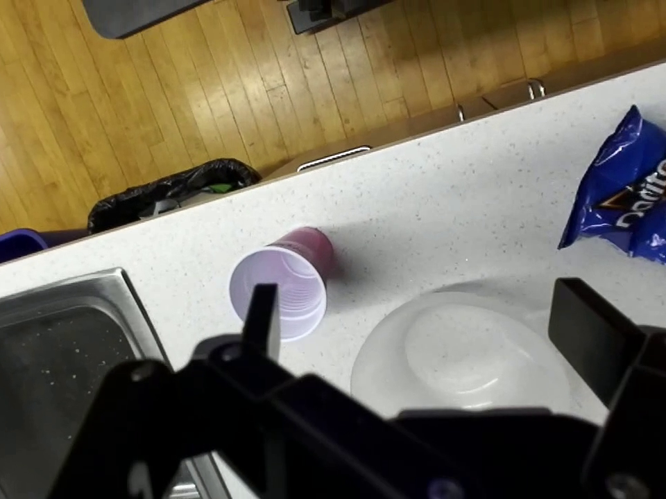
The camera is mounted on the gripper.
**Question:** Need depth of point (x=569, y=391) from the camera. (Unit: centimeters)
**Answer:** 51.7 cm.

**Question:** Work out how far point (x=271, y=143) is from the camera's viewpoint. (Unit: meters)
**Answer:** 1.453 m.

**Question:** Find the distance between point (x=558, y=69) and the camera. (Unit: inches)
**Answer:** 49.4 in.

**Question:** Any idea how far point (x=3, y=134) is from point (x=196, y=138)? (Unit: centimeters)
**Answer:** 68.6 cm.

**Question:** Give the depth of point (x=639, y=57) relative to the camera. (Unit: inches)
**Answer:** 47.1 in.

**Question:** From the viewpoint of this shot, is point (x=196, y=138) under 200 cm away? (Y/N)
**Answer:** Y.

